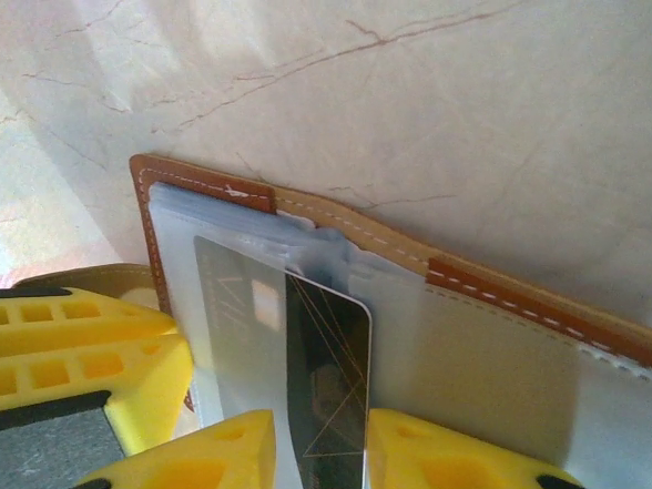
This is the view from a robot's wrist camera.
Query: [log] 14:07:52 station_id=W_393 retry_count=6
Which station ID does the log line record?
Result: W_393
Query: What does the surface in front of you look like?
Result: It is a pale, marble-like surface with thin reddish-brown veins.
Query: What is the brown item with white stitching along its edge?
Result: It is an open wallet or card holder with clear plastic sleeves inside.
Query: Is the credit card near x=329, y=411 still farther away than 20 mm along the line the tool tip is pointing?
Result: No
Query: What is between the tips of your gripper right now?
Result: A dark card with thin gold-coloured lines is between my yellow gripper tips.
